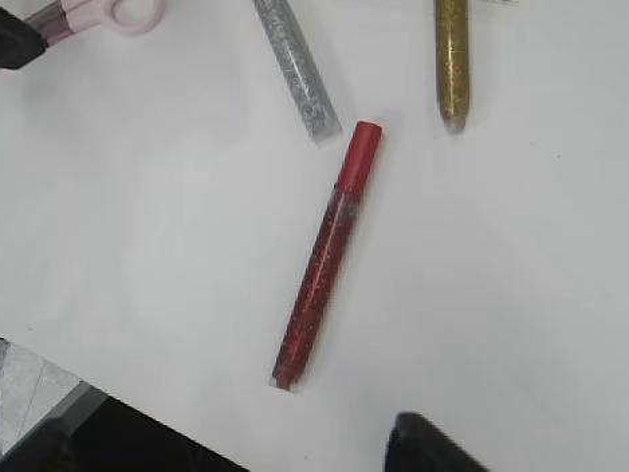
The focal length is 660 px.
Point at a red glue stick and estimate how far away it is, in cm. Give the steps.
Pixel: (325, 255)
Endpoints: (283, 388), (372, 124)
Size in pixels = sqrt((372 - 283)**2 + (388 - 124)**2) = 279 px
True size ~ 12.9 cm
Depth = focal length * true size / size in pixels = 660 * 12.9 / 279 = 30.5 cm
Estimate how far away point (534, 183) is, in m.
0.288
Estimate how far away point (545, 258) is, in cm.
28.7
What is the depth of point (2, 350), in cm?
123.2
